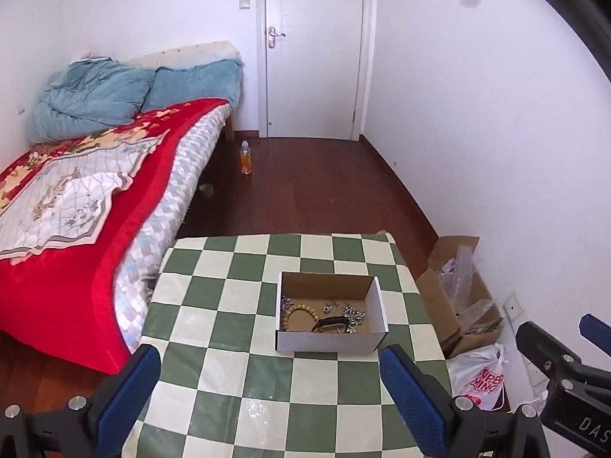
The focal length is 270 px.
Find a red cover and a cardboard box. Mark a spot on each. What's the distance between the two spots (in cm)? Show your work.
Red cover: at (53, 301), depth ≈ 47.7 cm
Cardboard box: at (314, 289), depth ≈ 49.3 cm
Gap in the image plane ≈ 58.9 cm
Depth gap = 49.3 − 47.7 = 1.6 cm
Total distance = √(gap in the image plane² + depth gap²) = √(58.9² + 1.6²) = 58.9 cm
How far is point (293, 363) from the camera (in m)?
0.42
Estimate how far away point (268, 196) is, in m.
1.56
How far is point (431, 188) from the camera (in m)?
1.23
